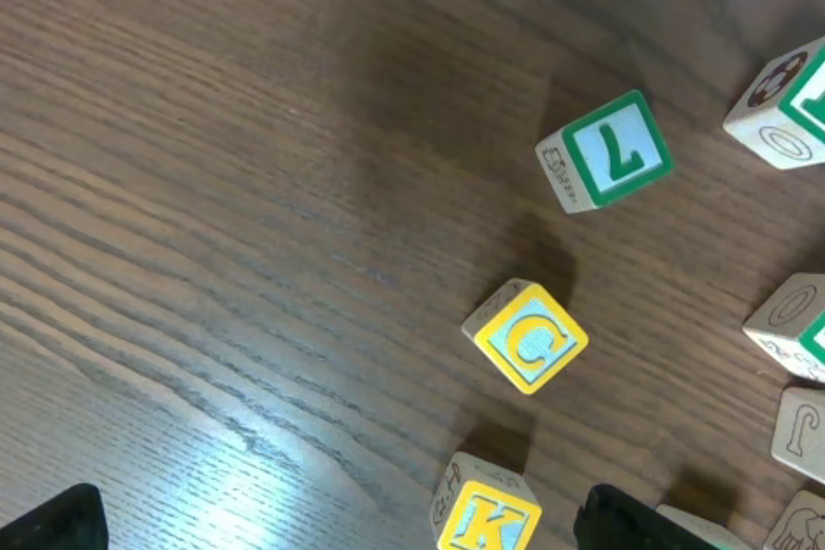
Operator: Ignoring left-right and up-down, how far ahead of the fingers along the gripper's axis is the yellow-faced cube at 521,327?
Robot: The yellow-faced cube at 521,327 lies ahead of the gripper tips, along the gripper axis, by 4 in.
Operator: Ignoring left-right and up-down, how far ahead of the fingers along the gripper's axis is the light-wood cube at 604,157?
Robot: The light-wood cube at 604,157 lies ahead of the gripper tips, along the gripper axis, by 5 in.
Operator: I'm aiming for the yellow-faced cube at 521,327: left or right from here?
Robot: Horizontally, the yellow-faced cube at 521,327 is offset from the gripper to the right.
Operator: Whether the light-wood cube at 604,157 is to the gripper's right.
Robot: yes
